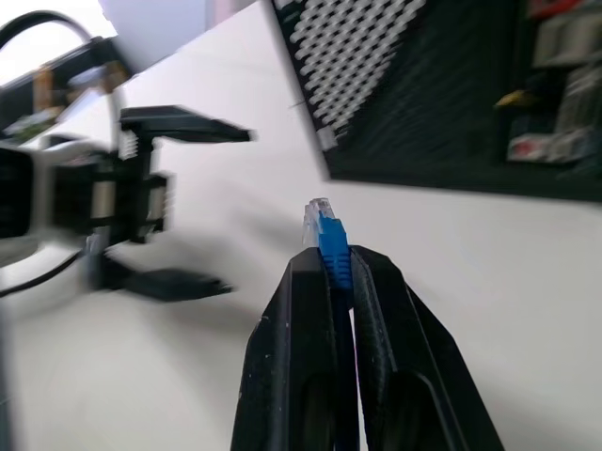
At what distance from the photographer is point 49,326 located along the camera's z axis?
0.935ft

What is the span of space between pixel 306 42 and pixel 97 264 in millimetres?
175

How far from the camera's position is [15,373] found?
0.868 feet

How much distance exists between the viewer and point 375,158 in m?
0.268

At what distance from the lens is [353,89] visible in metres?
0.232

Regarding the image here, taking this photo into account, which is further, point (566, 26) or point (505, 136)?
point (505, 136)

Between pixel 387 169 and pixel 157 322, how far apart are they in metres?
0.195

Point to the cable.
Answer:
[331, 247]

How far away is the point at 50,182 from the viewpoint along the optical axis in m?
0.194

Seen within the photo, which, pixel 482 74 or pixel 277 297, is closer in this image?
pixel 277 297

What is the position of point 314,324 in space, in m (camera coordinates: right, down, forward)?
(0.003, 0.017, 0.065)

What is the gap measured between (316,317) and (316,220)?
0.130 feet

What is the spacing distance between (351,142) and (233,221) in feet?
0.365

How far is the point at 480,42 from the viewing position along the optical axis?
182 mm

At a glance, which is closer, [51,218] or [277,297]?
[277,297]

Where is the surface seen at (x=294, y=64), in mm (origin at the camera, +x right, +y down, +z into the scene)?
(-1, -102, 233)

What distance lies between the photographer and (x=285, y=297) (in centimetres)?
7.3

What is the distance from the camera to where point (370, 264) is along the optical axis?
7.9 cm
